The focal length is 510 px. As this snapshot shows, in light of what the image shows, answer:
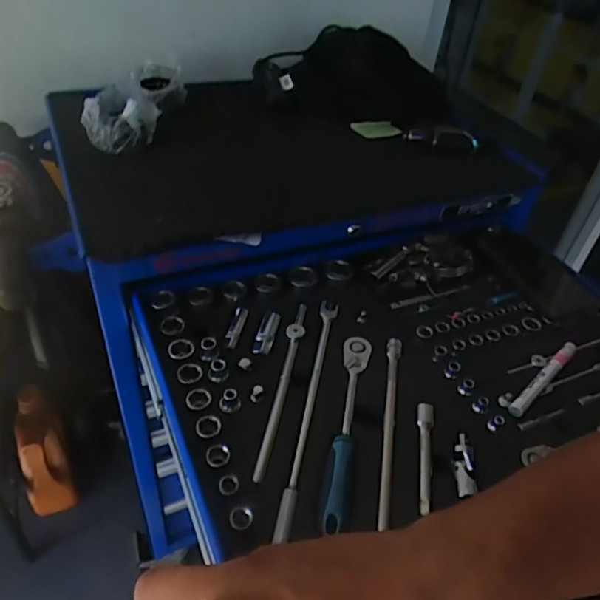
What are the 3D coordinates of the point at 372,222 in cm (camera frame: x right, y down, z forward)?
(10.3, -10.9, 72.8)

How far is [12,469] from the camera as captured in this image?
4.089ft

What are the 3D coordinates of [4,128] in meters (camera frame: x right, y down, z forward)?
(-0.468, -0.272, 0.812)

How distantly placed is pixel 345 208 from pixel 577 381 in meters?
0.707

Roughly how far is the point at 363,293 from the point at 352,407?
0.598ft

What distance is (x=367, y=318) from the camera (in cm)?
63.8

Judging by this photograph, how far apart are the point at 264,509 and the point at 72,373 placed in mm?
919

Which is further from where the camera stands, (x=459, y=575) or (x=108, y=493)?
(x=108, y=493)

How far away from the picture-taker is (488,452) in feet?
1.669

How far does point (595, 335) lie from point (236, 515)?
49.3 centimetres

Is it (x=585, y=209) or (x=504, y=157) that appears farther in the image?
(x=585, y=209)

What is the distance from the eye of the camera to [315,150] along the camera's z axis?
3.427ft

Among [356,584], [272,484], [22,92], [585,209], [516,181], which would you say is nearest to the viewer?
[356,584]

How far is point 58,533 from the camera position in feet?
3.983

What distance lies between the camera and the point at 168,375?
0.535 meters

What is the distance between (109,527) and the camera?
1.247 meters

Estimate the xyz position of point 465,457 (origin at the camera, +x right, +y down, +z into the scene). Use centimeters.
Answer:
(16.1, 15.3, 49.9)

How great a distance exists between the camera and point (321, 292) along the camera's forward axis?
661mm

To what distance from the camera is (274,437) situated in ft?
1.647

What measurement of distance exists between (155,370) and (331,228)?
0.302 metres

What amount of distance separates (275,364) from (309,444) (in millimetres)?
102

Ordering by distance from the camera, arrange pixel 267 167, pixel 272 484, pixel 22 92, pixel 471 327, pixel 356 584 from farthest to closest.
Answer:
pixel 267 167, pixel 22 92, pixel 471 327, pixel 272 484, pixel 356 584

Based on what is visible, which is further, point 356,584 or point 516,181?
point 516,181
